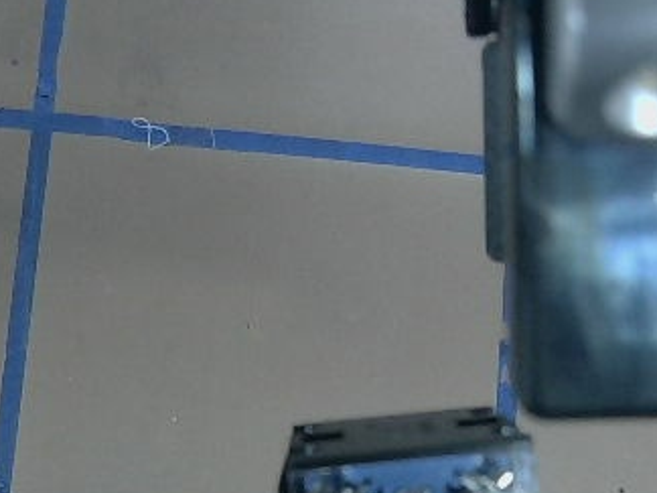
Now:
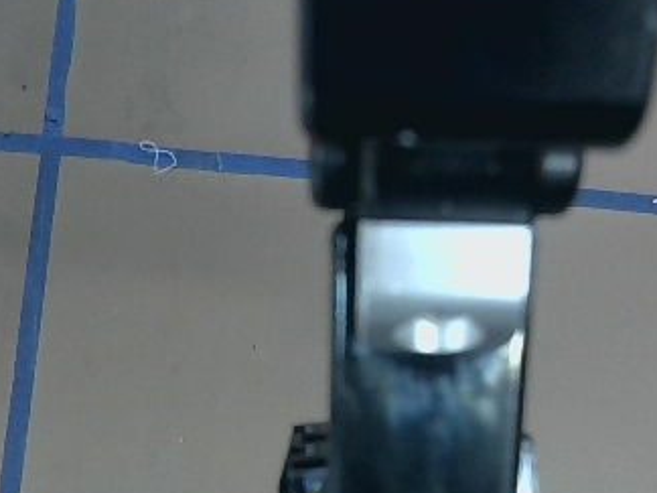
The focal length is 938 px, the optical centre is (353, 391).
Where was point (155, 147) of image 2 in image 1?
[147, 123]
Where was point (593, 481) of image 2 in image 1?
[588, 462]
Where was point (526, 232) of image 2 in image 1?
moved
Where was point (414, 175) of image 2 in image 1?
moved
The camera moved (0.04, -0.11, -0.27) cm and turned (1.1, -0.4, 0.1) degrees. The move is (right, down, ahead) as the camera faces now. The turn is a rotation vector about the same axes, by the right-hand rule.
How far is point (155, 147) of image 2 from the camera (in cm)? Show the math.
Same point in image 1: (147, 123)
Lens distortion: small
Corrected for the turn = (147, 123) rotated by (-1.1, 0.4, -0.1) degrees = (154, 143)
Shift in y = 143 - 147 = -4 px, too small to triangulate
Estimated depth ≈ 47.1 cm
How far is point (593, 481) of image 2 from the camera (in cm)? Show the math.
Same point in image 1: (588, 462)
Lens distortion: small
Corrected for the turn = (588, 462) rotated by (-1.1, 0.4, -0.1) degrees = (596, 480)
Shift in x = 596 - 593 = 3 px, too small to triangulate
Estimated depth ≈ 46.2 cm
